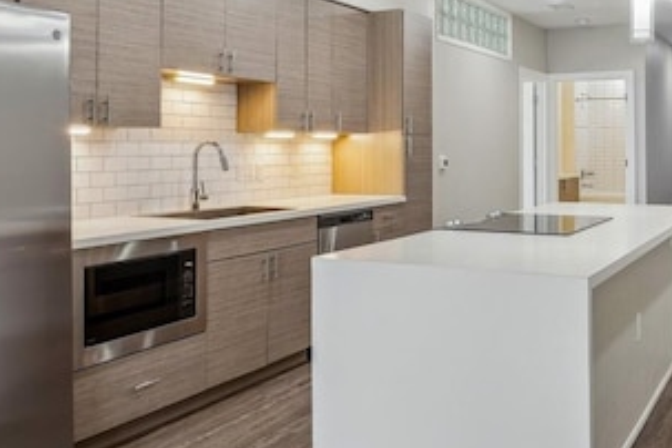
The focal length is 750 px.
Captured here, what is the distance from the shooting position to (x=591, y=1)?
645 centimetres

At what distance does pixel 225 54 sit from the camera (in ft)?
13.1

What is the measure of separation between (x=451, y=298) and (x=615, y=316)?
0.98 metres

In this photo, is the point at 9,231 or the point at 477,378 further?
the point at 9,231

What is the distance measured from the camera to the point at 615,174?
1003cm

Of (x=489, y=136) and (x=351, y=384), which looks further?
(x=489, y=136)

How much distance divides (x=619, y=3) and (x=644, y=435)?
15.2 ft

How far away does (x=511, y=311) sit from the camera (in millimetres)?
2065

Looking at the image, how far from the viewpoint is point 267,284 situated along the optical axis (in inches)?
158

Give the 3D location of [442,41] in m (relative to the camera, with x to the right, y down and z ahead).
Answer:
(0.84, -1.44, 5.79)

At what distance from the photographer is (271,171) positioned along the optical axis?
4824mm

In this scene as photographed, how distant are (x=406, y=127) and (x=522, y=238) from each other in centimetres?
252

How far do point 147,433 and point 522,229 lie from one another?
1.84m

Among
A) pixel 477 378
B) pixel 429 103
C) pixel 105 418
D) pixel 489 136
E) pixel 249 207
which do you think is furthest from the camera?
pixel 489 136

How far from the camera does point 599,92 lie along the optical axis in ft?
32.8

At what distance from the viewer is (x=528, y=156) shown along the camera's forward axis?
7.85 meters

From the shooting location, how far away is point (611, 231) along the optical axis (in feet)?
9.45

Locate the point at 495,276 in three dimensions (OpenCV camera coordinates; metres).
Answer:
(0.45, 0.14, 2.08)

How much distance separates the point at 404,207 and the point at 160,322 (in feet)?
6.96

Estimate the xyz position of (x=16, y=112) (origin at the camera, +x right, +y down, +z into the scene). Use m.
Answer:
(-1.08, -0.39, 2.71)

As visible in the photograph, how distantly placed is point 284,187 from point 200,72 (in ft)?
4.11

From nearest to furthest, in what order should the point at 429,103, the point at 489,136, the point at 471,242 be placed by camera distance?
the point at 471,242, the point at 429,103, the point at 489,136

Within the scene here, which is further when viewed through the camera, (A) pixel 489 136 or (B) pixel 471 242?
(A) pixel 489 136
